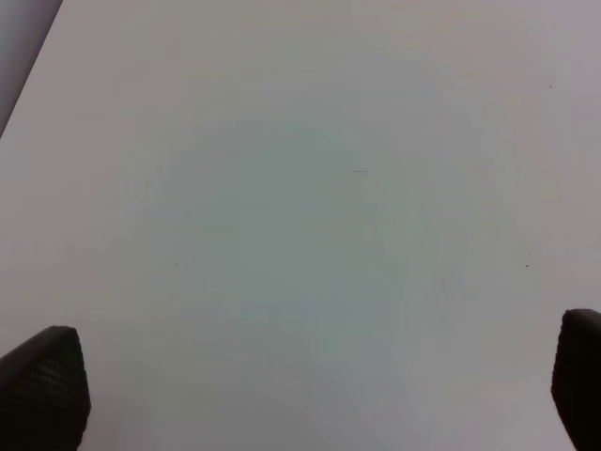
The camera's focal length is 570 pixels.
> At what distance from the camera does the surface at (24, 434) appear?
A. 150 millimetres
B. 64 millimetres
C. 230 millimetres
D. 98 millimetres
D.
> what is distance of the surface at (352, 213) to the camera
A. 247 millimetres
B. 431 millimetres
B.
> Now determine: the surface at (347, 412) or the surface at (274, 39), which is farther from the camera?
A. the surface at (274, 39)
B. the surface at (347, 412)
A.
> Looking at this photo, what's the depth of the surface at (473, 407)?
A. 757 millimetres
B. 1106 millimetres
C. 355 millimetres
D. 519 millimetres
C.
> which one closer to camera, the surface at (395, 125) or the surface at (405, 319)?
A. the surface at (395, 125)
B. the surface at (405, 319)
B.
> what is distance between the surface at (24, 434) and the surface at (405, 319)
A. 310 millimetres
B. 470 millimetres
A.
